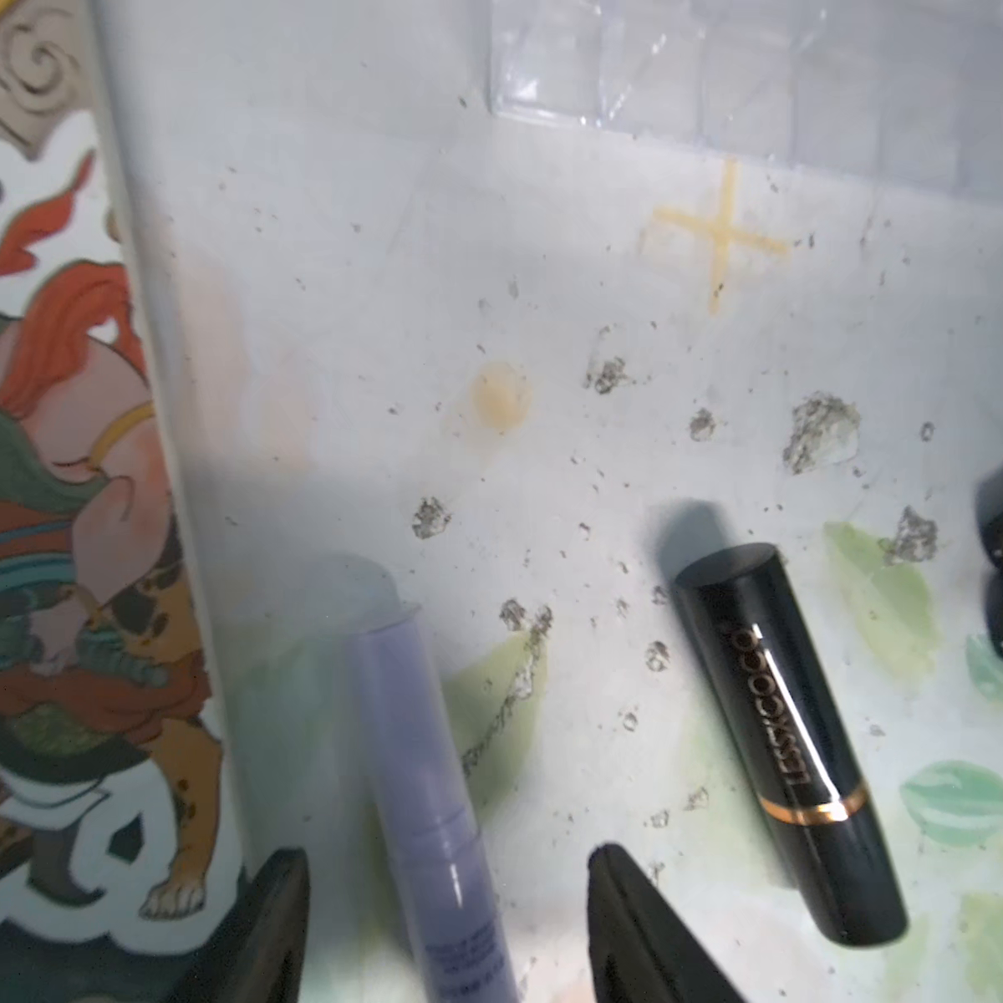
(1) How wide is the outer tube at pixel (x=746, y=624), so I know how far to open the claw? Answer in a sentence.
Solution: The true width of the outer tube at pixel (x=746, y=624) is 0.020 m.
